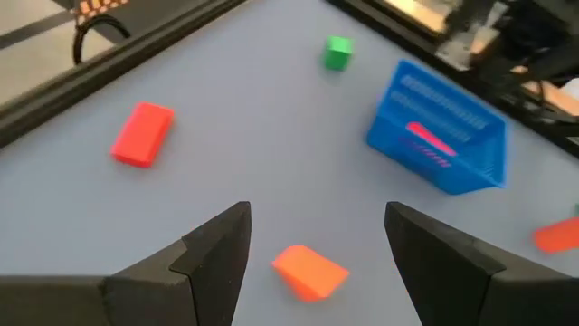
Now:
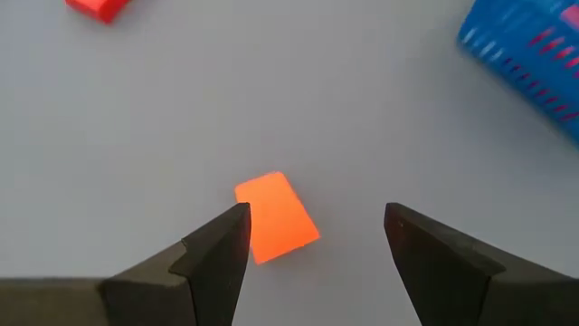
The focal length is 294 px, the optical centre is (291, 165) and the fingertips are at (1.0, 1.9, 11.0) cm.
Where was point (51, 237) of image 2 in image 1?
out of view
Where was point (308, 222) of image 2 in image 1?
[336, 267]
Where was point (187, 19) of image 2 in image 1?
[202, 155]
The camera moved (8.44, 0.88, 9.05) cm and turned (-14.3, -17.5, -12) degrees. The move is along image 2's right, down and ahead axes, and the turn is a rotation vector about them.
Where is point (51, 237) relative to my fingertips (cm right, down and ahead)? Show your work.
In image 1: out of view, so can't triangulate
Depth by eye ≈ 16.3 cm
Right of the camera ≈ -13.6 cm
Down from the camera ≈ 4.0 cm
From the fingertips = (right, down, depth) - fingertips = (-13.6, 4.0, 16.3) - (1.0, 1.9, 11.0) = (-14.6, 2.1, 5.3) cm
If I closed now, would that point be between the fingertips? no
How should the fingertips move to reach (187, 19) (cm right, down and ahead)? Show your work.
In image 1: (202, 155)
Lens distortion: small
Corrected for the turn = (202, 155) rotated by (14.3, 17.5, 12) degrees = (304, 72)
Disparity in x = 304 - 187 = 117 px
Pixels from centre = 304 - 291 = 13 px
Depth = (focal length · move right - pixels from centre · move ahead) / disparity = (294 · 8.44 - 13 · 9.05) / 117 = (2481.36 - 117.65) / 117 = 2363.71 / 117 = 20.2 cm
Right of the camera ≈ -7.2 cm
Down from the camera ≈ -10.2 cm
From the fingertips = (right, down, depth) - fingertips = (-7.2, -10.2, 20.2) - (1.0, 1.9, 11.0) = (-8.2, -12.1, 9.2) cm
If I closed now, would that point be between the fingertips? no
